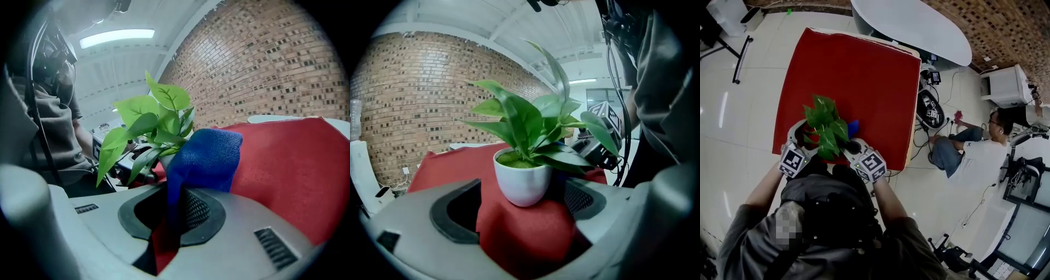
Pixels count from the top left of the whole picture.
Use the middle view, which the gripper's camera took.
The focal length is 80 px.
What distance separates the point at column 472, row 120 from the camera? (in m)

Roughly 1.28 m.

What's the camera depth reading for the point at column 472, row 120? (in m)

I'd say 1.28 m.

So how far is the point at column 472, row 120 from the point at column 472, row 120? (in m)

About 0.01 m, straight-line.

